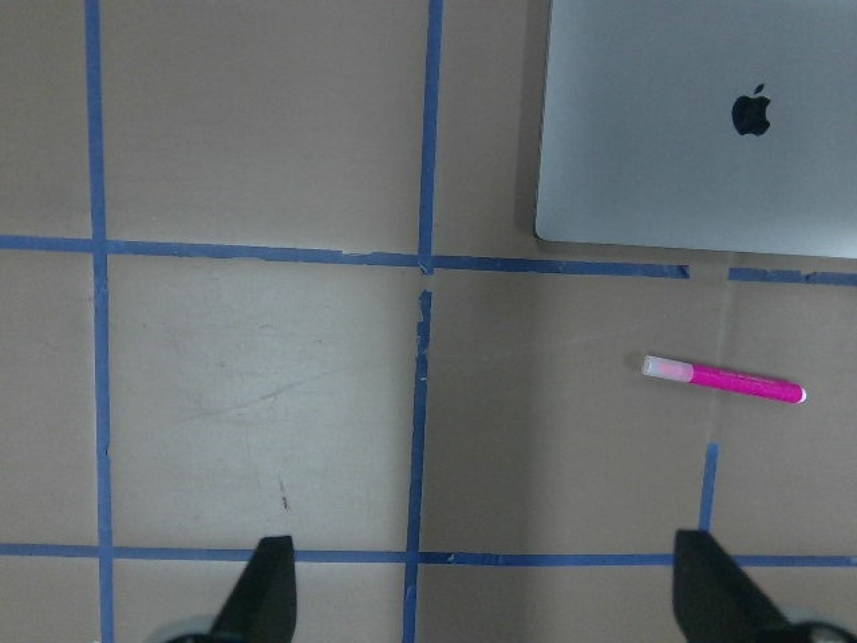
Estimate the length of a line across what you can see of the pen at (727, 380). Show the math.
Physical size ≈ 13.5 cm
Edge pixels: (643, 364), (806, 395)
Size in pixels = sqrt((806 - 643)^2 + (395 - 364)^2) = 166 px
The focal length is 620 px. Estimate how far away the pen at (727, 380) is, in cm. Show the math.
Depth = focal length * physical size / size in pixels = 620 * 13.5 / 166 = 50.4 cm
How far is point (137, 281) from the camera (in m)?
0.460
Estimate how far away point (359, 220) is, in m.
0.462
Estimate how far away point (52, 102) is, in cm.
43.8
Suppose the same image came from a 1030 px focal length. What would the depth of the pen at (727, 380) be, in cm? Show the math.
Depth = focal length * physical size / size in pixels = 1030 * 13.5 / 166 = 83.8 cm
